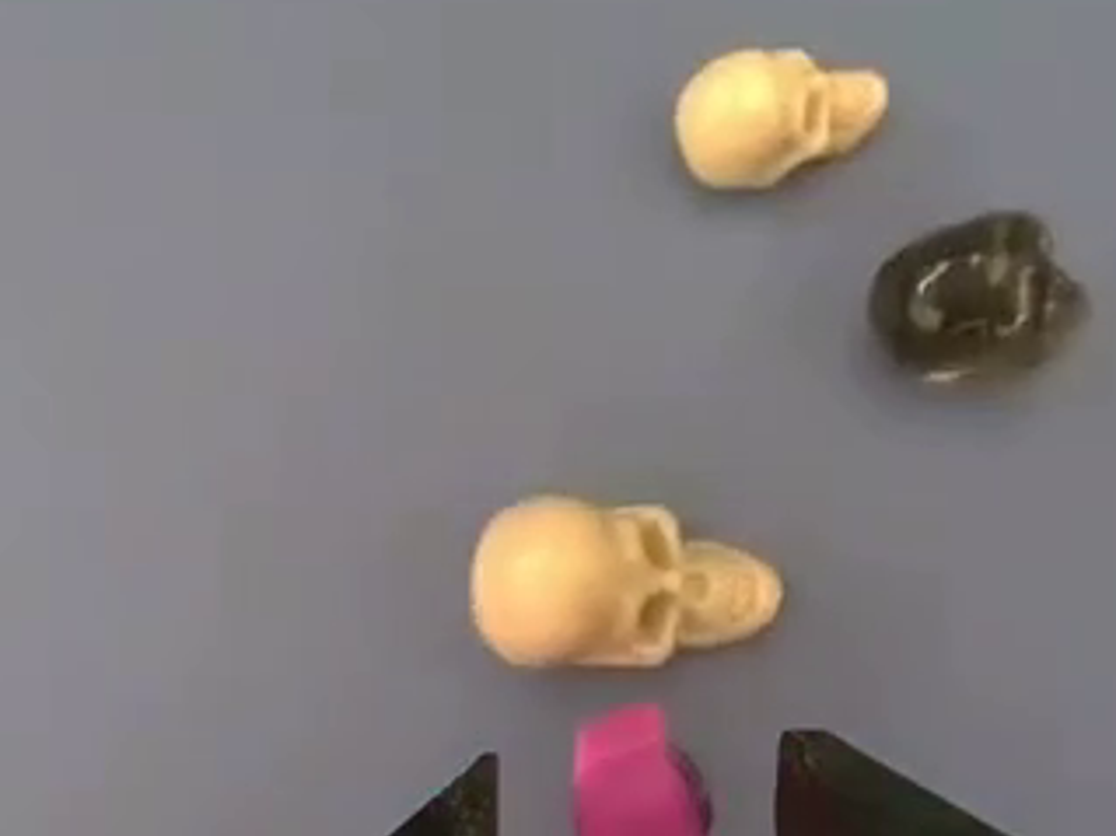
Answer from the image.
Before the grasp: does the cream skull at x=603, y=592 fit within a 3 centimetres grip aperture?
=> yes
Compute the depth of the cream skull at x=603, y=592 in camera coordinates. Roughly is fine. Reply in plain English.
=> Approximately 12 centimetres.
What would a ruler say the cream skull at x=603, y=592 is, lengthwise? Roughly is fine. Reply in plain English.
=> Approximately 3 centimetres.
